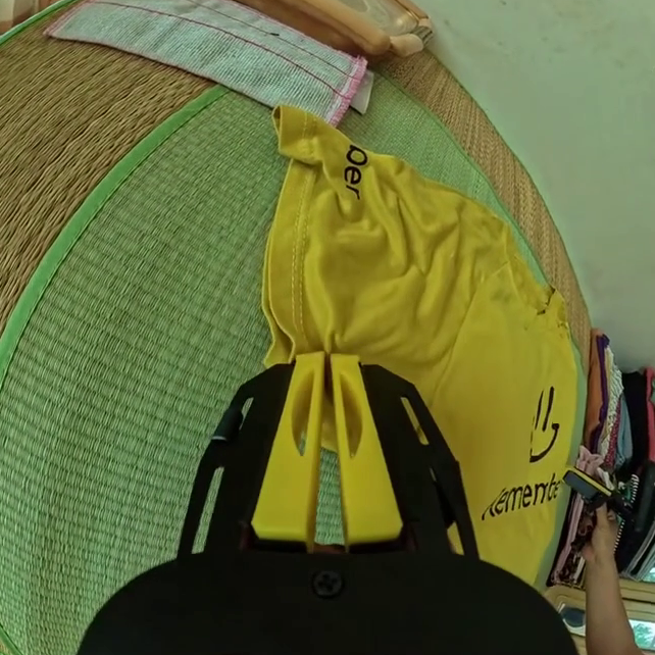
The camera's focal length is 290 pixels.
Pixel <159, 488> appears at a camera distance of 11.9 centimetres.
Pixel <233, 519> appears at a camera distance of 5.7 centimetres.
Pixel <145, 295> appears at a camera distance of 13.2 centimetres.
Pixel <112, 250> appears at a camera distance of 12.5 centimetres.
Pixel <161, 245> appears at a camera distance of 14.0 centimetres.
